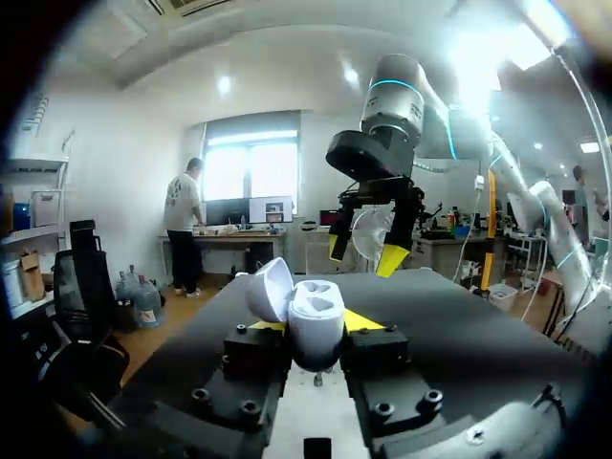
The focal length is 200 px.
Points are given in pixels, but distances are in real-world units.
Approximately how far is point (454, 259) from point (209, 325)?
166.0 cm

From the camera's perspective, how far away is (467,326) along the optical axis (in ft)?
0.875

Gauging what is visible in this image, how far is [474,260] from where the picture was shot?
1403 mm

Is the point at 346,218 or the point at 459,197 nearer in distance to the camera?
the point at 346,218

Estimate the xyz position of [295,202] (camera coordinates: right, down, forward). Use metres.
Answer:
(-0.275, -0.456, 2.863)

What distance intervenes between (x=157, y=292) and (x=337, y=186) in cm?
256.4

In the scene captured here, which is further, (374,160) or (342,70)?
(342,70)

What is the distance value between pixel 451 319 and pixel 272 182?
9.488ft

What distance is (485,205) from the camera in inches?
88.86

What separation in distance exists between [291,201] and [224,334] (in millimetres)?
2314

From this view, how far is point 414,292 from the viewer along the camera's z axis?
467 millimetres

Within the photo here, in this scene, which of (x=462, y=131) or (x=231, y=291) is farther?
(x=231, y=291)

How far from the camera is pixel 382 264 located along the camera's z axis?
204 millimetres

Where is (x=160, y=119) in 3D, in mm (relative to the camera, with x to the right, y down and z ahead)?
(-2224, -1650, 1880)

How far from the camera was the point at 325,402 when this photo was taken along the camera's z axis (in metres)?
0.162

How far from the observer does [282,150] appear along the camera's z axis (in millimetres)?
2833

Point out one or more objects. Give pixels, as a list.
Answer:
- case [316, 318]

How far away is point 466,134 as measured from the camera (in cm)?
22.9
